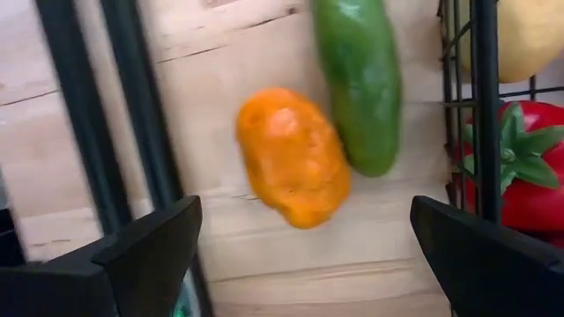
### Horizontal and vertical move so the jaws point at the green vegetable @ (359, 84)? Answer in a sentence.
Shift 3.2 cm right and 4.1 cm up.

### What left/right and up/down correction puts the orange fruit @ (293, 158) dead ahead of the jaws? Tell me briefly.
0.5 cm left and 0.2 cm up, then it's aligned.

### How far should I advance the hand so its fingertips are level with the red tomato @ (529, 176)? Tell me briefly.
3.5 cm ahead.

